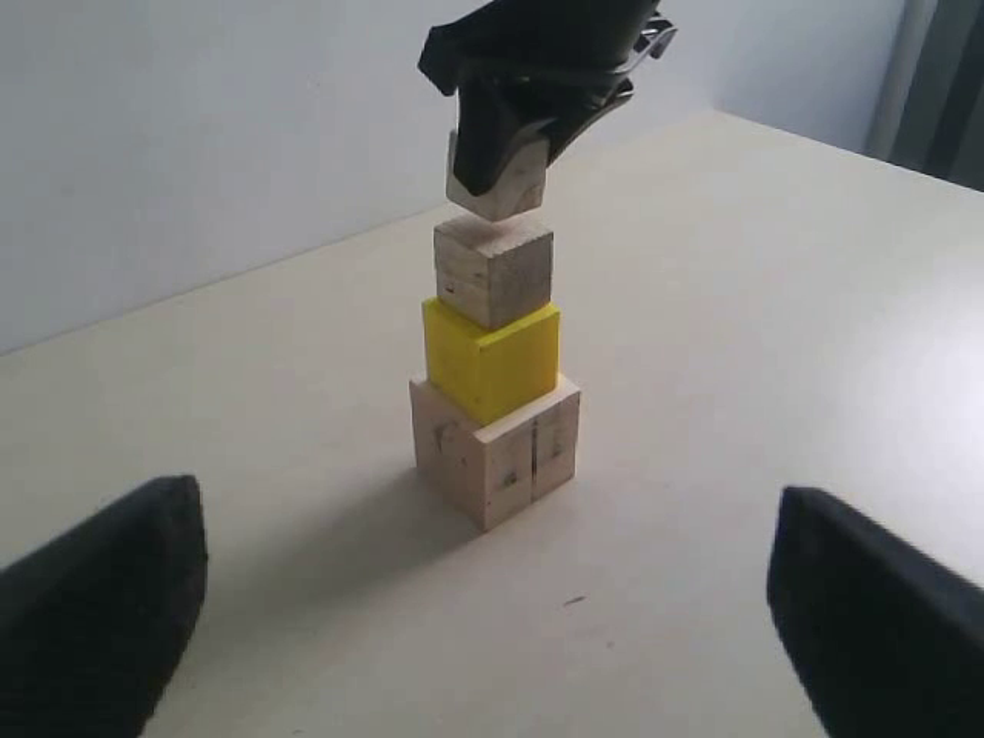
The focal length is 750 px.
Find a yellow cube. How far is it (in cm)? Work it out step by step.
Pixel: (494, 372)
Edges: (428, 360), (558, 366)
Span in the image = √((558 - 428)² + (366 - 360)²) = 130 px
True span ≈ 8.0 cm
Depth = focal length · true span / span in the image = 750 · 8.0 / 130 = 46.2 cm
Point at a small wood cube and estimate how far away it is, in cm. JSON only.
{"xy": [494, 469], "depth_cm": 45.8}
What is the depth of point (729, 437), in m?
0.552
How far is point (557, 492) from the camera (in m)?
0.510
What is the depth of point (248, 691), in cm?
40.2
